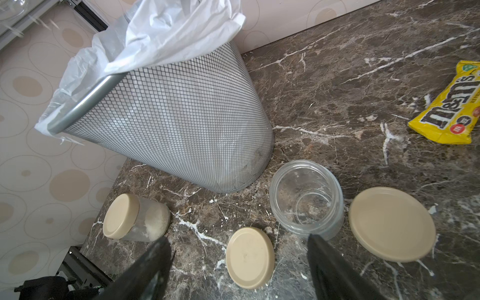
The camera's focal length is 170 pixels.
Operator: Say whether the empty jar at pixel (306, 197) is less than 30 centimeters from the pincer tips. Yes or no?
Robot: yes
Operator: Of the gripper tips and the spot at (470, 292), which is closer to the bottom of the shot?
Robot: the spot at (470, 292)
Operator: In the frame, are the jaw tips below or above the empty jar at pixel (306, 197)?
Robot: below
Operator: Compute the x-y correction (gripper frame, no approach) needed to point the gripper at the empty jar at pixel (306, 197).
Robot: right 11.2 centimeters, down 10.7 centimeters
